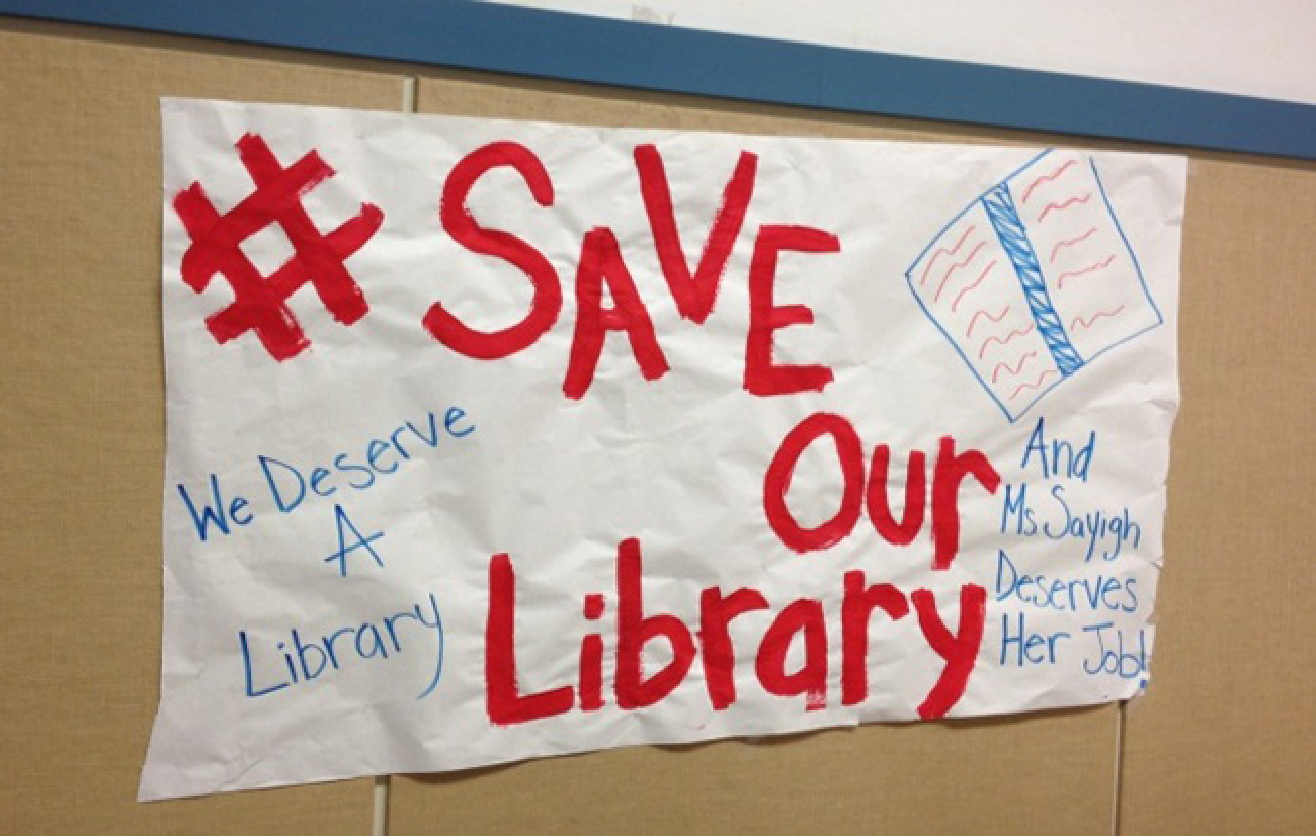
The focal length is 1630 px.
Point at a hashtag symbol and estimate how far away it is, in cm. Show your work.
Location: (292, 272)
Edges: (237, 140), (304, 347)
Size in pixels = √((304 - 237)² + (347 - 140)²) = 218 px
Actual size ≈ 30.5 cm
Depth = focal length × actual size / size in pixels = 1630 × 30.5 / 218 = 228.1 cm
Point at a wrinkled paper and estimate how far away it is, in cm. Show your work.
Location: (642, 440)
Edges: (173, 464), (1177, 399)
Size in pixels = √((1177 - 173)² + (464 - 399)²) = 1006 px
Actual size ≈ 151.1 cm
Depth = focal length × actual size / size in pixels = 1630 × 151.1 / 1006 = 244.8 cm
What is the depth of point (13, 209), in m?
2.209
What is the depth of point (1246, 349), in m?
2.746
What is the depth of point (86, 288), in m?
2.239
